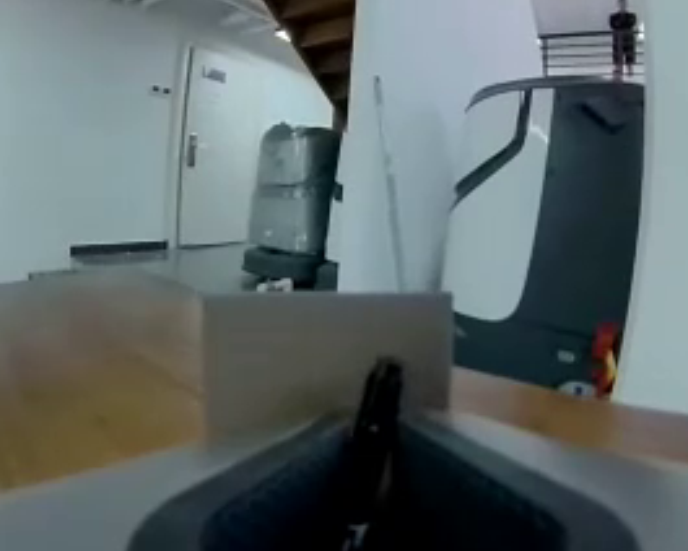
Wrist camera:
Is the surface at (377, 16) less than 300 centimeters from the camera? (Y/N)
Y
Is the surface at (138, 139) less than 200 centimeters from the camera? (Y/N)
N
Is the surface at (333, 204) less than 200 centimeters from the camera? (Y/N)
N
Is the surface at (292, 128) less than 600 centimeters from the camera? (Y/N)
Y
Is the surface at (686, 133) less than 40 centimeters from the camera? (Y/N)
N
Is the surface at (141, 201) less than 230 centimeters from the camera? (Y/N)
N
